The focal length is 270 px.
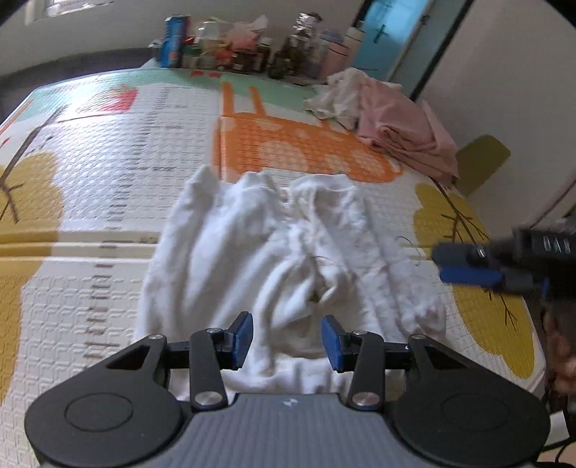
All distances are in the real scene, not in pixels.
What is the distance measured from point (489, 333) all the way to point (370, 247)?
0.873ft

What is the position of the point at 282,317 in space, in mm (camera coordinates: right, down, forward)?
(-5, 48, 198)

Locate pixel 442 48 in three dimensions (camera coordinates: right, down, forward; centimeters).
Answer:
(105.6, -141.5, 122.2)

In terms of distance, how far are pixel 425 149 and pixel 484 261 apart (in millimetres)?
479

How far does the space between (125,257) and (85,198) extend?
107 millimetres

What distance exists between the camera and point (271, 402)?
2.26 inches

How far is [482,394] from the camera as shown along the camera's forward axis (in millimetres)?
49

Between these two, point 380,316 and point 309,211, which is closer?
point 380,316

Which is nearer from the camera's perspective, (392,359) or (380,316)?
(392,359)

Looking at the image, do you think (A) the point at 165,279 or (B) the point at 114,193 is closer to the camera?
(A) the point at 165,279

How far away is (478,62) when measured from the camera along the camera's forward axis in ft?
3.553

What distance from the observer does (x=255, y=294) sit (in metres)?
0.207

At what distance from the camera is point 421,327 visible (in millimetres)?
240

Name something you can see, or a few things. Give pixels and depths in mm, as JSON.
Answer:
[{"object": "patterned mat", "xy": [107, 179], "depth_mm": 266}]

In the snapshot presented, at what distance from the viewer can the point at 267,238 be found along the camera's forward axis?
0.231 m

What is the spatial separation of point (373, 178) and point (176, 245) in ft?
1.175

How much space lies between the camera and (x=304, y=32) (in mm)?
686

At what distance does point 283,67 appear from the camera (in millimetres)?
666
